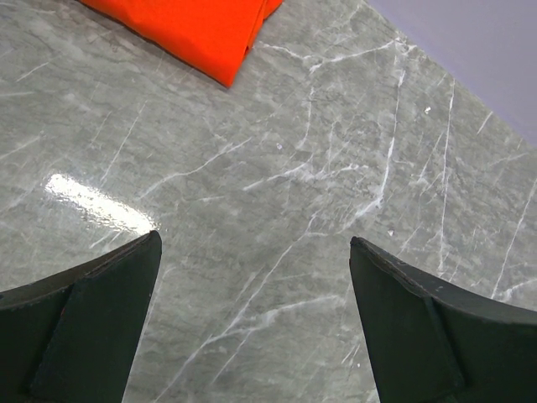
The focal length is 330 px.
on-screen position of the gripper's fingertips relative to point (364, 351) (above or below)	Above.
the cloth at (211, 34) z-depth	31.6 centimeters.
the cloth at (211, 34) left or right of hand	Left.
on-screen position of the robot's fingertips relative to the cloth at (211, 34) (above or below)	Below.
